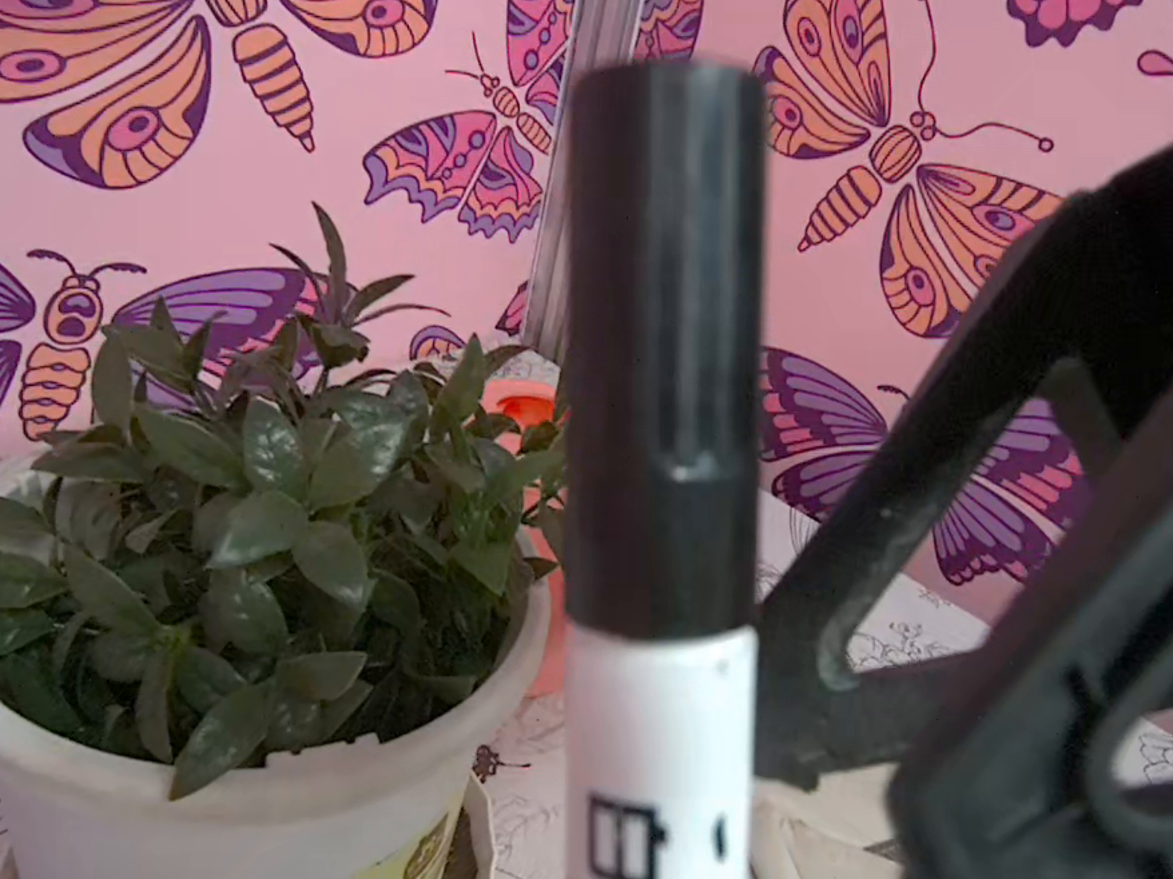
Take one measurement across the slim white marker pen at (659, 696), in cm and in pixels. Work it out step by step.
True size ~ 1.3 cm
Edge pixels: (566, 695), (752, 698)
Size in the image = sqrt((752 - 566)**2 + (698 - 695)**2) = 186 px
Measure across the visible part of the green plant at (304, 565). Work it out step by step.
True size ~ 12.2 cm
Edge pixels: (92, 367), (454, 704)
Size in the image = sqrt((454 - 92)**2 + (704 - 367)**2) = 495 px
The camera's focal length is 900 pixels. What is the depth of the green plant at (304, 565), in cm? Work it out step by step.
Distance from the camera = focal length * true size / size in the image = 900 * 12.2 / 495 = 22.2 cm
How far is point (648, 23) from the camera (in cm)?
69.5
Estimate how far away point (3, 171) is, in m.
0.447
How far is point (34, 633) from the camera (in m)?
0.227
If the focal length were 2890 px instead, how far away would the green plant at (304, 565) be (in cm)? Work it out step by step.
Distance from the camera = focal length * true size / size in the image = 2890 * 12.2 / 495 = 71.2 cm
